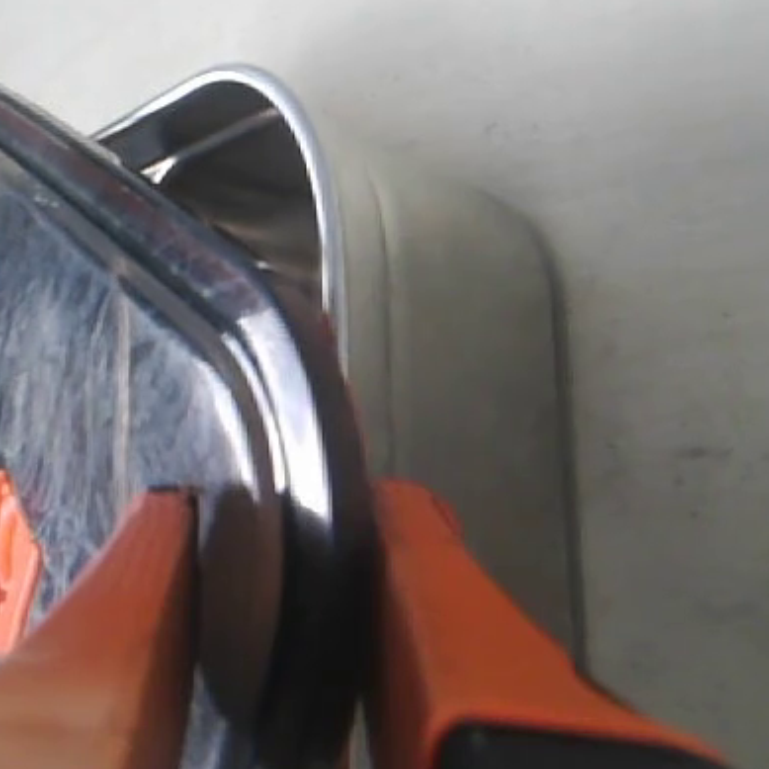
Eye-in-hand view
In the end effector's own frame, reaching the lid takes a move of 3.3cm left, 0.9cm up and 4.1cm forward.
